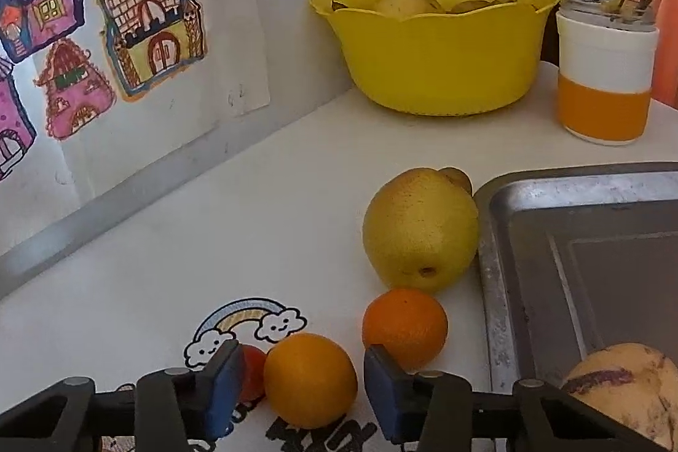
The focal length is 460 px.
the orange at (310, 377), width
a: 5.6cm
b: 1.0cm
c: 1.8cm
d: 3.2cm
d
What is the Euclidean distance between the orange at (310, 377) and the metal tray at (655, 254)?
a: 27.0cm
b: 13.1cm
c: 18.8cm
c
Nearer to camera: the yellow bowl, or the metal tray?
a: the metal tray
b: the yellow bowl
a
At what distance from the camera does the orange at (310, 377) appear?
a: 46.2cm
b: 81.9cm
c: 26.1cm
d: 14.7cm
d
